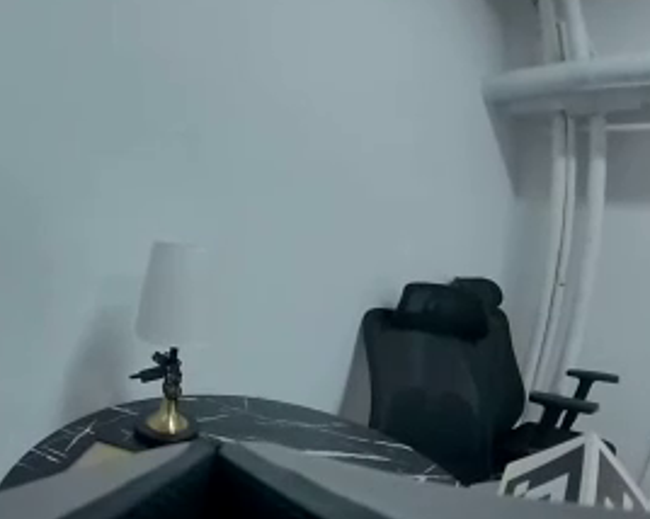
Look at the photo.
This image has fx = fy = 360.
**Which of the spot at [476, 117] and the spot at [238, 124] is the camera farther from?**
My answer is the spot at [476, 117].

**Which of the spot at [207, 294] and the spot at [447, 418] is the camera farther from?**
My answer is the spot at [447, 418].

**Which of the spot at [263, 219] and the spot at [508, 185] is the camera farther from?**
My answer is the spot at [508, 185].

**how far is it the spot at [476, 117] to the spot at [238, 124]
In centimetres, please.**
~151.1 cm

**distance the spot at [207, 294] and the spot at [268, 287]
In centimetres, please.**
roughly 47.9 cm

